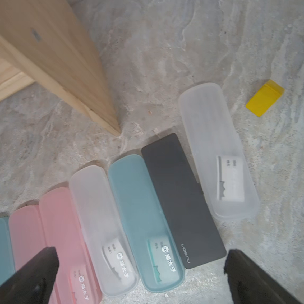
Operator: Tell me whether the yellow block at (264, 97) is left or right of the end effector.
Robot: Right, I think.
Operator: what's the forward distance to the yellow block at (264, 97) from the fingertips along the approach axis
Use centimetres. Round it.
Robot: Looks like 23 cm.
